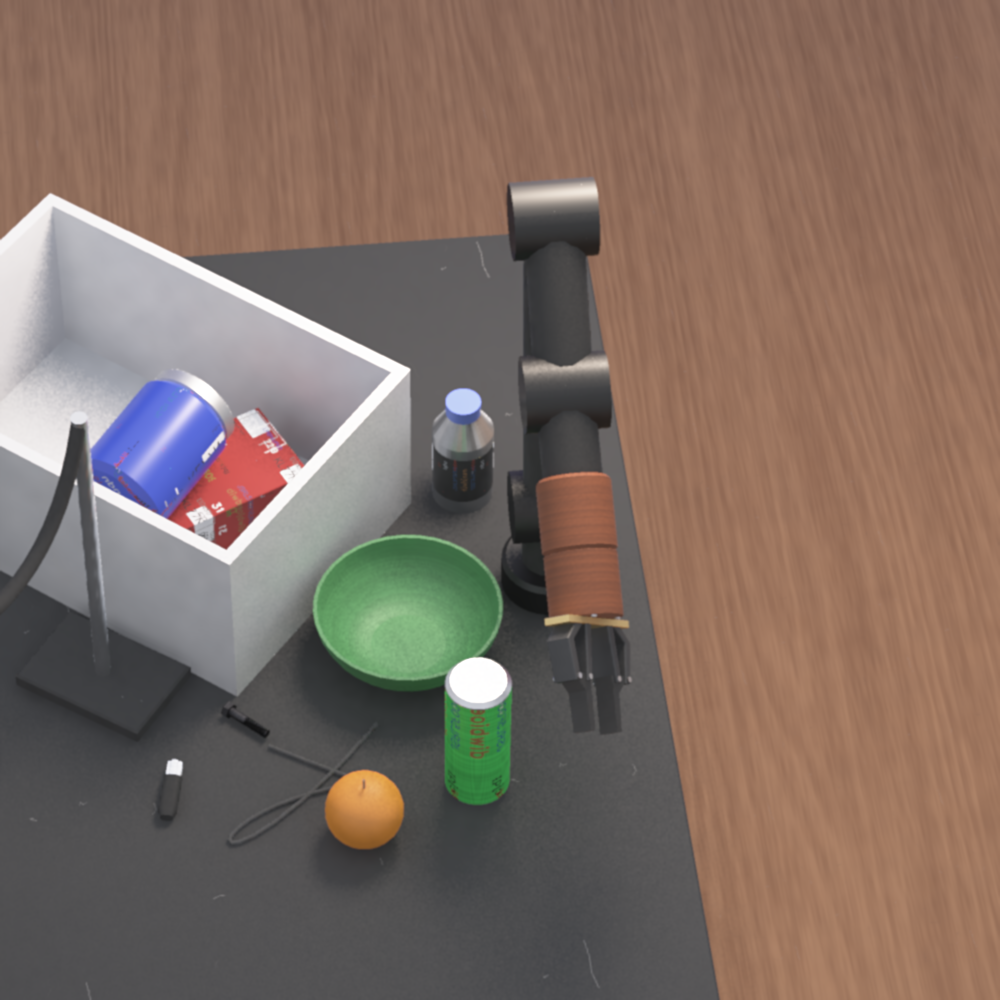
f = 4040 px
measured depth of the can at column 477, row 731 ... 323 centimeters
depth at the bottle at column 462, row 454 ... 346 centimeters
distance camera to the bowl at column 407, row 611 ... 344 centimeters
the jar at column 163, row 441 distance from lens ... 337 centimeters
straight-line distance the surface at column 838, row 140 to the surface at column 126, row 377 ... 146 centimeters
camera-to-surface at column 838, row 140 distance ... 484 centimeters
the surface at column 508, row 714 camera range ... 324 centimeters
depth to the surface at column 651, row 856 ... 328 centimeters
